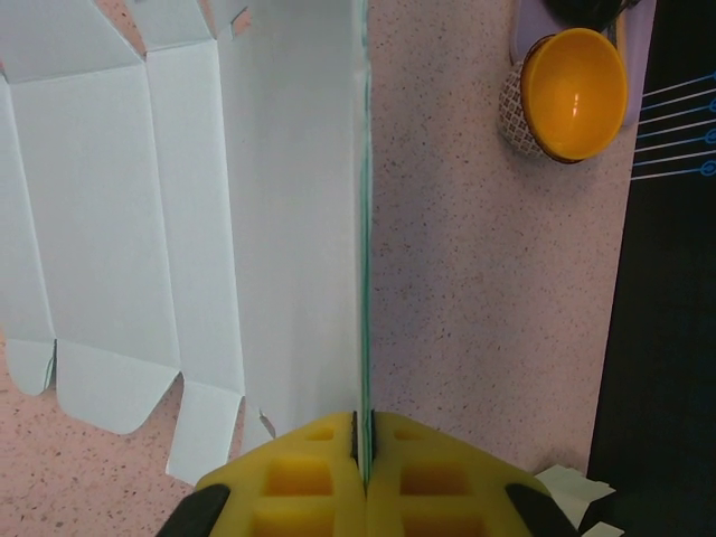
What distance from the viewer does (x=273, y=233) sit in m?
0.158

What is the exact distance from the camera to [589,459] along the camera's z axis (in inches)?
21.27

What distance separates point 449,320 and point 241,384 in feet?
0.880

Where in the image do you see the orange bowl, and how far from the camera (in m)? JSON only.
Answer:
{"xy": [576, 106], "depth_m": 0.425}

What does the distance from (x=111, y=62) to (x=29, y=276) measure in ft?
0.430

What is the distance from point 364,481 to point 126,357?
0.697 ft

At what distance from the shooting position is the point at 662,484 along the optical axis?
470 millimetres

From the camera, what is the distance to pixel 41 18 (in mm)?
192

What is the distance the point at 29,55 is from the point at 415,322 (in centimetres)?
32.7

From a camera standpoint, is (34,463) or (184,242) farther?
(34,463)

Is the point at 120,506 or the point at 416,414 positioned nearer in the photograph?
the point at 120,506

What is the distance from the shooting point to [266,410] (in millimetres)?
175

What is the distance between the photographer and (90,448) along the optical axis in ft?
0.945

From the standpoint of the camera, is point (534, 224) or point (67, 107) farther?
point (534, 224)

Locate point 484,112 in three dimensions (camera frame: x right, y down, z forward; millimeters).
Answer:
(126, -161, 438)

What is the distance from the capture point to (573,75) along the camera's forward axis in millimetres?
414

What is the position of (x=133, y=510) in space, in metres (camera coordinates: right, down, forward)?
(-0.158, 0.166, 0.302)

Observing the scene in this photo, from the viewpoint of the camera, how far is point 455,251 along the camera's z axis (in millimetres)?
427
